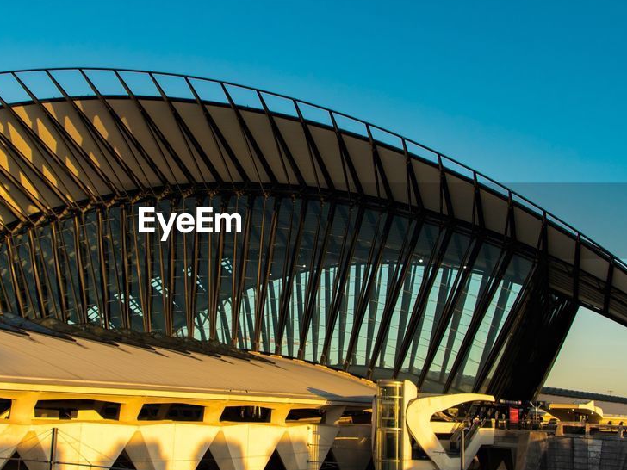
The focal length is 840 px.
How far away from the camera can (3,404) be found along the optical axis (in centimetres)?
3509

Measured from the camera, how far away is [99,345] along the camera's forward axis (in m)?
39.2

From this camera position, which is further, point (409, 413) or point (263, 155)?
point (263, 155)

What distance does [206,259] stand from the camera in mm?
56724

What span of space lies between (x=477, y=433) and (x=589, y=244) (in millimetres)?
11812

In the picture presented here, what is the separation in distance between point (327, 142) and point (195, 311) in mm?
15991

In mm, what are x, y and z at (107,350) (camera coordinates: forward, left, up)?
(37746, 9321, -5231)

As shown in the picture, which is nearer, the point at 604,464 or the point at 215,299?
the point at 604,464

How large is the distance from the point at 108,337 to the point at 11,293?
68.4ft

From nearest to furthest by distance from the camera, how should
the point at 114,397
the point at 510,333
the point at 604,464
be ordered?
the point at 114,397, the point at 604,464, the point at 510,333

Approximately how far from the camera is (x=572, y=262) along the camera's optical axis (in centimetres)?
4802

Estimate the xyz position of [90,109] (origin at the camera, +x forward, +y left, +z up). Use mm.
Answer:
(50794, 13612, 7663)

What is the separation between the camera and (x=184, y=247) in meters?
57.2

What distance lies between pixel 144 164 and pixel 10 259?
1429 centimetres

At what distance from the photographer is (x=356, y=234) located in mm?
52222

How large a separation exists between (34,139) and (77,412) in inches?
926

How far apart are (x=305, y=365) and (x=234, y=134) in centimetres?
1484

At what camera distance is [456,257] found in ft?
164

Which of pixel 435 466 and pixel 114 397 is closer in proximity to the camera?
pixel 114 397

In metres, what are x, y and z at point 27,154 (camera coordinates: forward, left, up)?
(54.93, 18.92, 5.34)

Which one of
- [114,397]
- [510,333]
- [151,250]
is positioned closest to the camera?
[114,397]

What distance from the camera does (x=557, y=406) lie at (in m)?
69.0

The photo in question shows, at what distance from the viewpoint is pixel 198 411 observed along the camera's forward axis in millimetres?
41679
